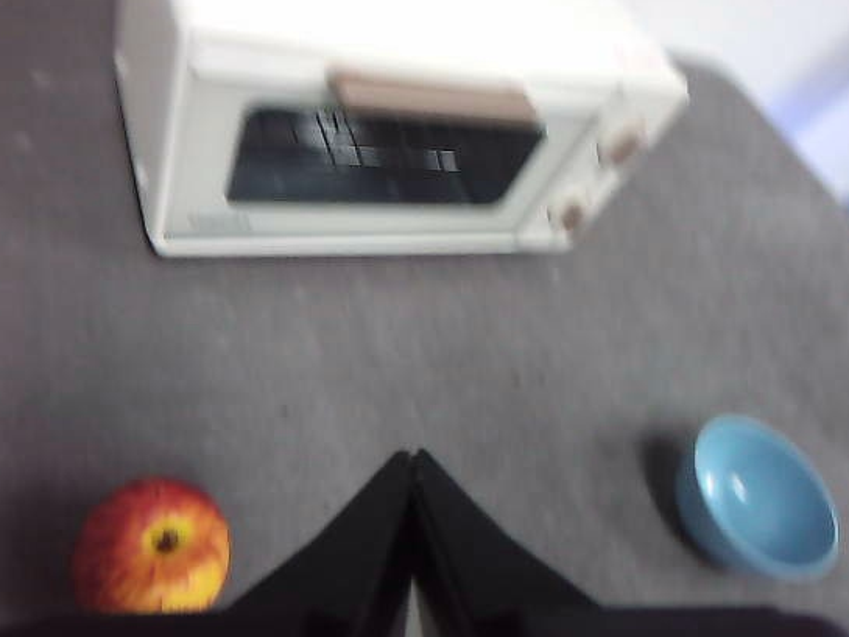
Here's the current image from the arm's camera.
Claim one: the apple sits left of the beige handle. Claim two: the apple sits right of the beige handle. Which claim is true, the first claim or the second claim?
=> the first claim
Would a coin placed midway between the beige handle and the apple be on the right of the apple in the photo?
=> yes
